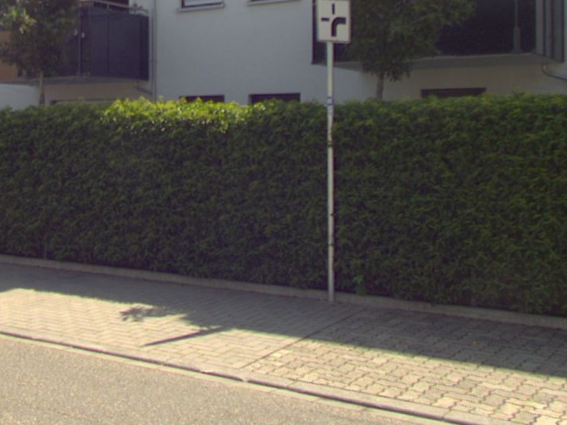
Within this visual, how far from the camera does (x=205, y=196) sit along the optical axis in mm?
9378

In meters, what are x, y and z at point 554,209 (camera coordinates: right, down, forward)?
(2.17, -0.05, 7.94)

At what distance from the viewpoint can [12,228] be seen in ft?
34.9

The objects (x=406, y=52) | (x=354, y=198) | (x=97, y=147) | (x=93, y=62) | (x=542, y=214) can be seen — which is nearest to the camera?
(x=542, y=214)

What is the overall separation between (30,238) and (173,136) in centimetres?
249

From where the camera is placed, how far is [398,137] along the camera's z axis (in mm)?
8474

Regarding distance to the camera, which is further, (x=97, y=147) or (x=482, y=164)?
(x=97, y=147)

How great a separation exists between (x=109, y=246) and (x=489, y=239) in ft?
13.5

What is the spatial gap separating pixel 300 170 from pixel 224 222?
1.02 metres

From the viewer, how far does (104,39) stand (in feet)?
46.7

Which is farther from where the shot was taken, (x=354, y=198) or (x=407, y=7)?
(x=407, y=7)

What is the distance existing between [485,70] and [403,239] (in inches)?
213

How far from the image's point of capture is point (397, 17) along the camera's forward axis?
906 centimetres

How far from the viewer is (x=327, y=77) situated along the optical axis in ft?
46.2

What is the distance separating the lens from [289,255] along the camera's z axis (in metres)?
8.99

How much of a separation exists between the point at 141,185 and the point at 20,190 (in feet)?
6.12

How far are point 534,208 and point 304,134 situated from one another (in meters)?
2.14

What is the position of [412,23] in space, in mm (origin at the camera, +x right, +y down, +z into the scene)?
(1225, -1813, 8871)

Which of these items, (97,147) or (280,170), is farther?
(97,147)

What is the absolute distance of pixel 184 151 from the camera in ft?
30.9

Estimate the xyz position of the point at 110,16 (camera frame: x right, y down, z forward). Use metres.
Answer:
(-2.88, -3.22, 14.30)

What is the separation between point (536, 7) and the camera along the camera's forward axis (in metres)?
11.1

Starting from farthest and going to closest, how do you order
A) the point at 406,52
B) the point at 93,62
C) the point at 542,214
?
1. the point at 93,62
2. the point at 406,52
3. the point at 542,214
